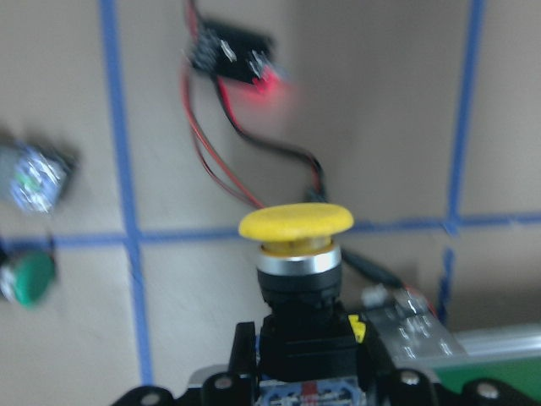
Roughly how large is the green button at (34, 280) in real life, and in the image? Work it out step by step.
Actual span ~ 3.5 cm
Edges: (34, 252), (34, 304)
Span in the image = 304 - 252 = 52 px
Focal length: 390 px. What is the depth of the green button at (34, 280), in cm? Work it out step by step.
Distance from the camera = focal length * actual span / span in the image = 390 * 3.5 / 52 = 26.2 cm
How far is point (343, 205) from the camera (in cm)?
29.2
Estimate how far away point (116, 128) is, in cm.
26.4
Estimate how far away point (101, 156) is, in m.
0.27
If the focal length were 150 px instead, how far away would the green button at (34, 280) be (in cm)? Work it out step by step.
Distance from the camera = focal length * actual span / span in the image = 150 * 3.5 / 52 = 10.1 cm
